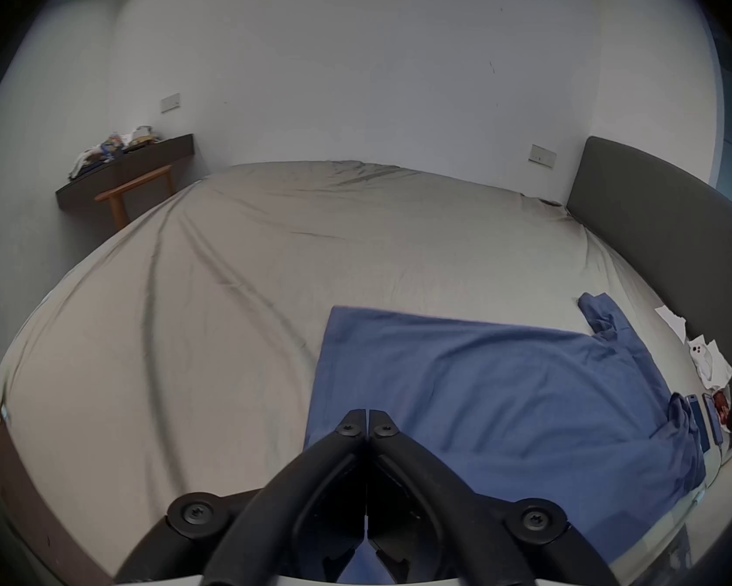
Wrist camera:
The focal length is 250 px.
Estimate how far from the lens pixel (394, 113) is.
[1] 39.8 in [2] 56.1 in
[1]
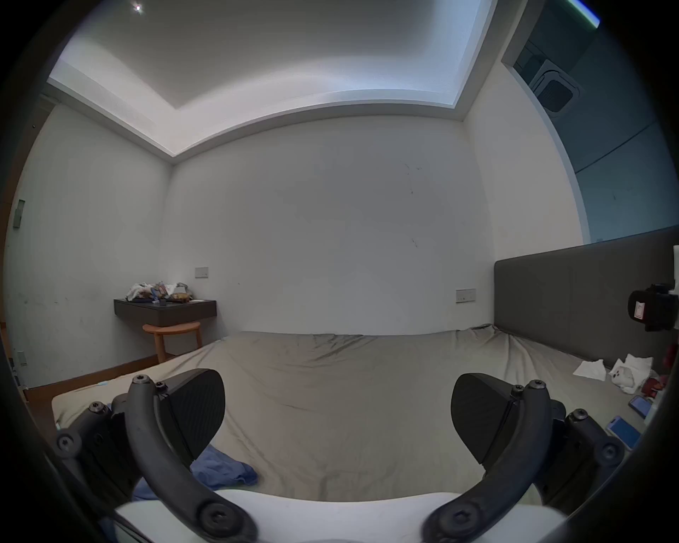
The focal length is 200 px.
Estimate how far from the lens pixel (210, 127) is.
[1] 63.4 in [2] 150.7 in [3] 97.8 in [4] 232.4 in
[1]
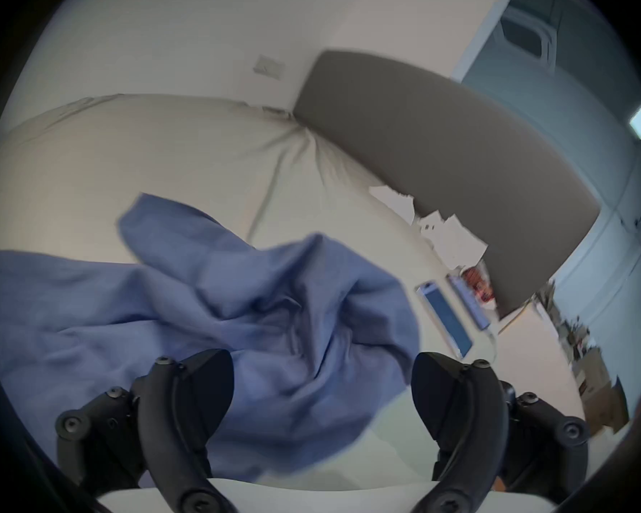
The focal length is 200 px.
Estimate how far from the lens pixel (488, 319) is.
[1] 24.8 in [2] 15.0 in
[2]
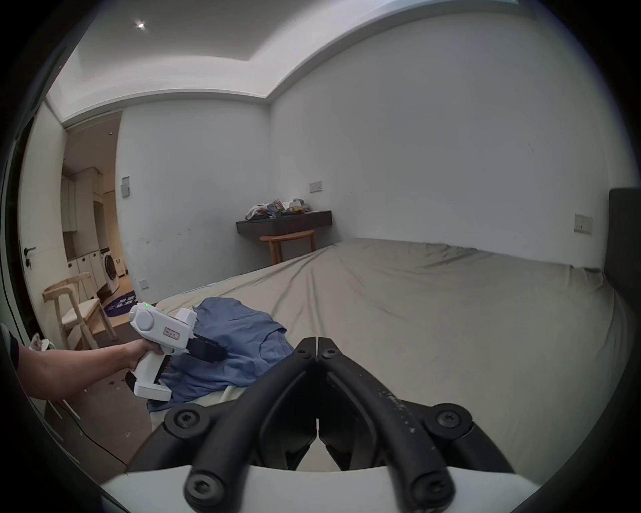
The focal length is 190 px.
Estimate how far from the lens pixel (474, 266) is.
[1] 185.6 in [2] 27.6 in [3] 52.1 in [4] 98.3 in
[2]
